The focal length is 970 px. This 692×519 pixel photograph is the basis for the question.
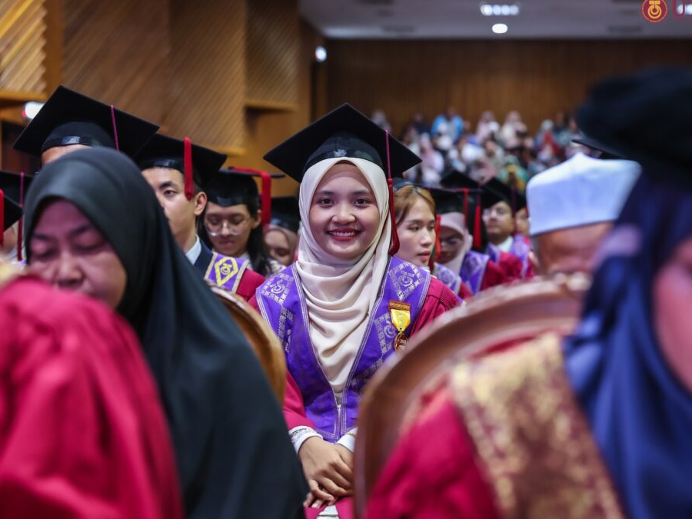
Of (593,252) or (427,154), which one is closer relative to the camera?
(593,252)

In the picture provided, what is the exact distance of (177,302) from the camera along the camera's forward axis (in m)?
2.22

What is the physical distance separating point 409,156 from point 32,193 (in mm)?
2513

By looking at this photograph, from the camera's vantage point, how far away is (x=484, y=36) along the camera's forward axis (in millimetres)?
23034

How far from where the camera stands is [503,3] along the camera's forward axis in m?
19.0

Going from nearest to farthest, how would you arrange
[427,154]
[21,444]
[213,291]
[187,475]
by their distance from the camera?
[21,444] → [187,475] → [213,291] → [427,154]

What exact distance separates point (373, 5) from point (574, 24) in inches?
202

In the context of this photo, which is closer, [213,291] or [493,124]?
[213,291]

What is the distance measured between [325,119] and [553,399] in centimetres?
287

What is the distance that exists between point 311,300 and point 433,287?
50 cm

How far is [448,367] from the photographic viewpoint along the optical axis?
1695mm

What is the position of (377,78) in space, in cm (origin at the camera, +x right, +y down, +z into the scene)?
(75, -436, 2329)

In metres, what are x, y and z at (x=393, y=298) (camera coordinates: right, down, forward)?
(0.19, 0.16, 3.94)

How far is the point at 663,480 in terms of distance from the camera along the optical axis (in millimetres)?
1317

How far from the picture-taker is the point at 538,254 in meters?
2.60

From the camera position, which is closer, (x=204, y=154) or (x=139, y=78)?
(x=204, y=154)

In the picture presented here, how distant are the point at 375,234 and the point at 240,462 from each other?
6.33ft

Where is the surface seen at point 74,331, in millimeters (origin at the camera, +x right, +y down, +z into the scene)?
(-393, 104, 1394)

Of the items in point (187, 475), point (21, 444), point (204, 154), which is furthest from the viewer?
point (204, 154)

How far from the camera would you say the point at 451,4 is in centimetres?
1870

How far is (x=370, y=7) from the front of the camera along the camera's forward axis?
1899cm

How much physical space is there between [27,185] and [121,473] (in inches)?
162

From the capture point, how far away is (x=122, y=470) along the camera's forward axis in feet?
4.49
